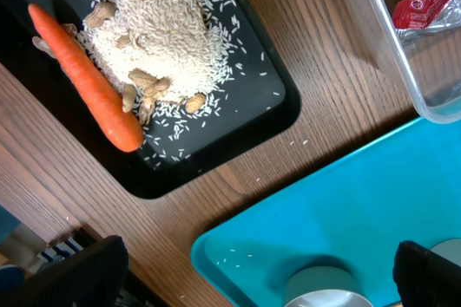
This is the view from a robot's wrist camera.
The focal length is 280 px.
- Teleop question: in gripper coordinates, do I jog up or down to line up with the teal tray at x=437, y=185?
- down
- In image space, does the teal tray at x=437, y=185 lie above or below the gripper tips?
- above
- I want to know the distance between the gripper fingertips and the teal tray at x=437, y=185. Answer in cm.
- 29.0 cm
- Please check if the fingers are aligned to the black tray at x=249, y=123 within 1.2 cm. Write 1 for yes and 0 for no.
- 0
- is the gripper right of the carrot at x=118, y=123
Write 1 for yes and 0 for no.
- 1
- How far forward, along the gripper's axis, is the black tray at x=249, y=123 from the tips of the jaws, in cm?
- 19.1 cm
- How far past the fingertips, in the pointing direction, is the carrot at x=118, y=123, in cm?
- 16.5 cm
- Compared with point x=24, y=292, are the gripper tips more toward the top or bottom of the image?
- top
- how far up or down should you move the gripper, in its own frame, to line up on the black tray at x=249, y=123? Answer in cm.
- down 2.5 cm
